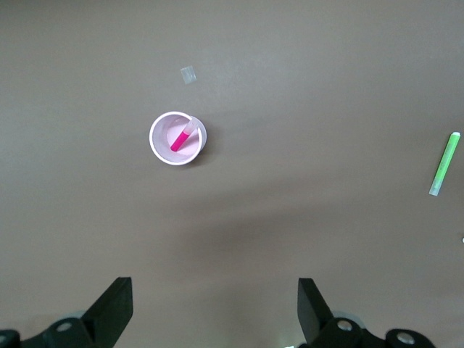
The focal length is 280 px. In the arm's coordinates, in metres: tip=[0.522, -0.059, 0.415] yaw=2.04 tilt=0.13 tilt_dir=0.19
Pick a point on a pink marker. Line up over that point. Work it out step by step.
Pink marker: pixel (191, 127)
Spot straight below the gripper: (236, 164)
Gap right in the image ~ -0.071 m
Gap up in the image ~ 0.079 m
Image right, in the arm's axes = (cos(yaw), sin(yaw)) = (cos(2.04), sin(2.04)) = (-0.452, 0.892)
Image up, in the arm's axes = (-sin(yaw), cos(yaw)) = (-0.892, -0.452)
Move = gap right * image right + gap up * image up = -0.071 * (-0.452, 0.892) + 0.079 * (-0.892, -0.452) = (-0.038, -0.099) m
Target = tip + move = (0.522, -0.059) + (-0.038, -0.099) = (0.484, -0.158) m
Length of the move = sqrt((-0.038)**2 + (-0.099)**2) = 0.106 m
Lined up already (within 0.02 m)? 0.106 >= 0.02, so no
